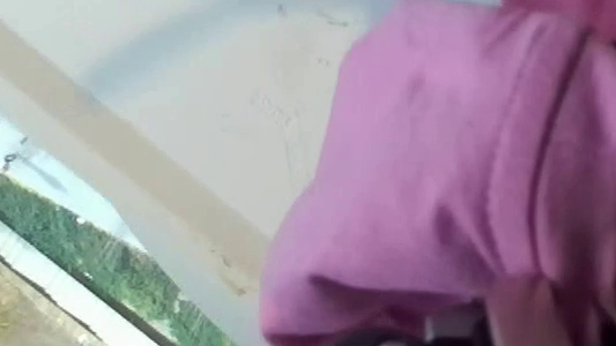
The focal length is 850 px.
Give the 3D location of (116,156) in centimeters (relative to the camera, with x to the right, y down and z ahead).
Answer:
(-8.9, -0.8, 40.4)

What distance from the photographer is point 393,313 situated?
0.156 metres

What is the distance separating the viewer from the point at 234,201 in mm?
392

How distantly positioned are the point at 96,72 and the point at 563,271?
0.295 metres

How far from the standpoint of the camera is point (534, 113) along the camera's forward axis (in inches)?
5.21

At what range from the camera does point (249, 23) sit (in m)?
0.341

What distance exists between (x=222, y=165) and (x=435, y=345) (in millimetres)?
271

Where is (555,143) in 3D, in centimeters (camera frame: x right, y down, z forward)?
(3.9, -0.5, 13.1)

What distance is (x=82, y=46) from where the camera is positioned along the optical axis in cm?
38.0

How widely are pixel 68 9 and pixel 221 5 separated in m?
0.074

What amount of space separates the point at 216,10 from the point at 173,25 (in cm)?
2.2

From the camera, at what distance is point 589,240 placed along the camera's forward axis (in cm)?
12.9

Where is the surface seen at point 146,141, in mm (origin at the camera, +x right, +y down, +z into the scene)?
(-74, -15, 396)

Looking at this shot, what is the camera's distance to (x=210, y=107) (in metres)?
0.370

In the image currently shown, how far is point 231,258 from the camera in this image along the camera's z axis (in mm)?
411

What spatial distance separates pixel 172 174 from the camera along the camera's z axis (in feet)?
1.311

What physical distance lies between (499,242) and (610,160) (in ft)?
0.071
